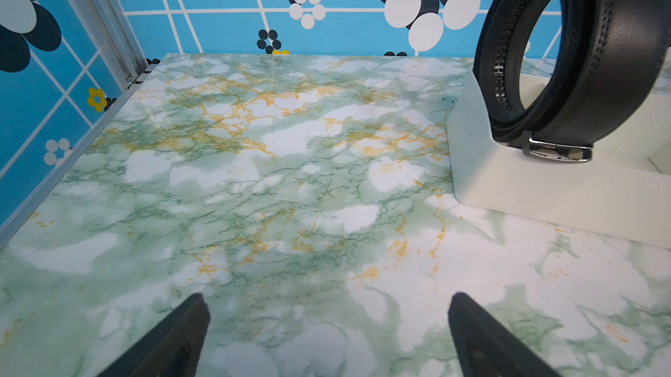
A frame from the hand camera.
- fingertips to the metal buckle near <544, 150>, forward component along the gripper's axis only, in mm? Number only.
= 96
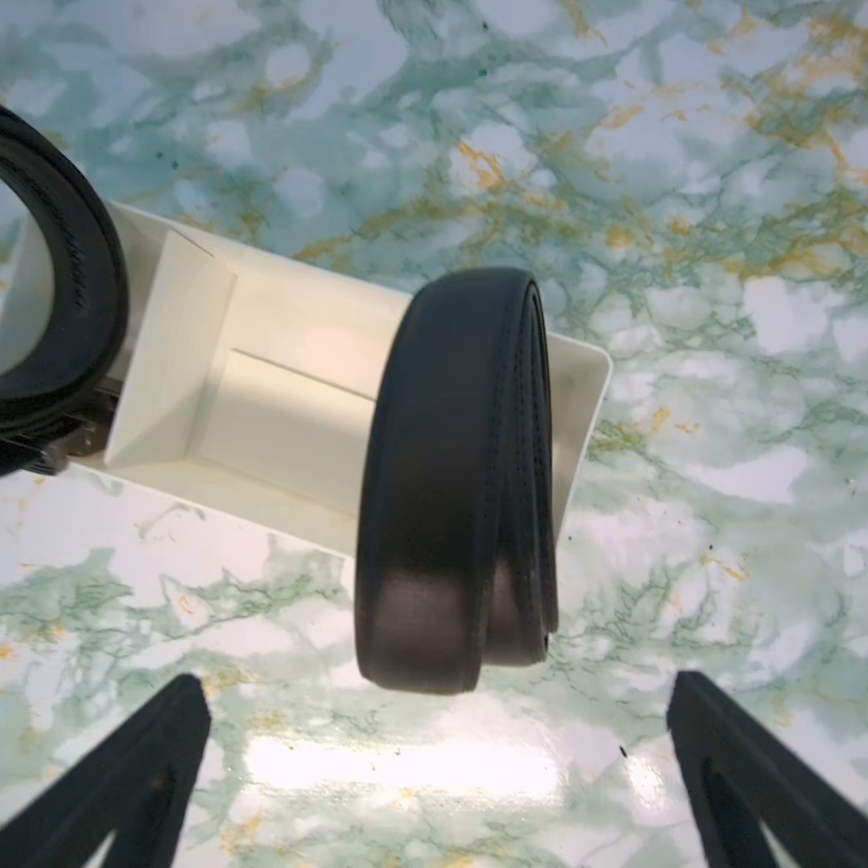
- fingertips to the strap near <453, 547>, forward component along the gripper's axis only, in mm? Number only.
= 33
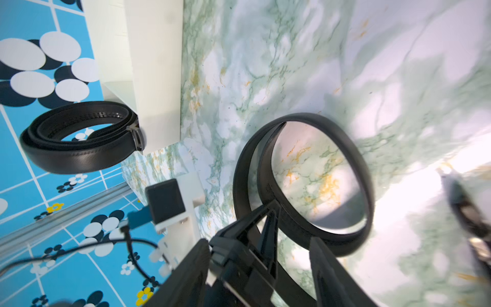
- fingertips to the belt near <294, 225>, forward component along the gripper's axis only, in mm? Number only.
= 95
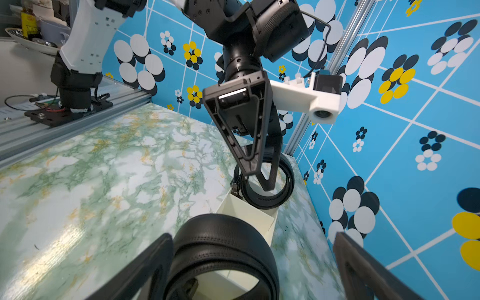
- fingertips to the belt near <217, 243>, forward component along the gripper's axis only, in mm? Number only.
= 46
